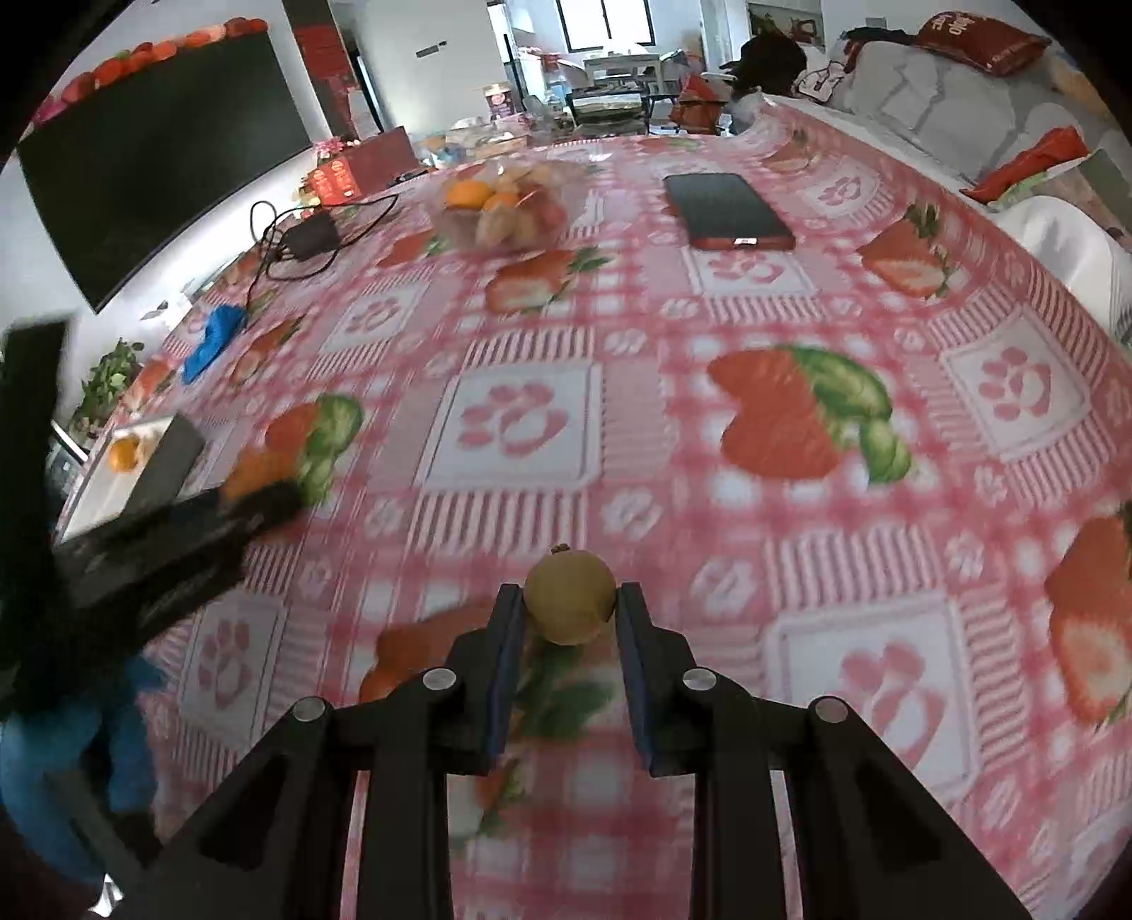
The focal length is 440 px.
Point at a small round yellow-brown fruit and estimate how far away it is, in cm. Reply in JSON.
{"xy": [570, 599], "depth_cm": 10.9}
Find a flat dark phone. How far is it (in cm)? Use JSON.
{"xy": [726, 211], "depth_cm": 26.3}
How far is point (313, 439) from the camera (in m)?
0.208
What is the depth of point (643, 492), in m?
0.153
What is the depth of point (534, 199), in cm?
24.2
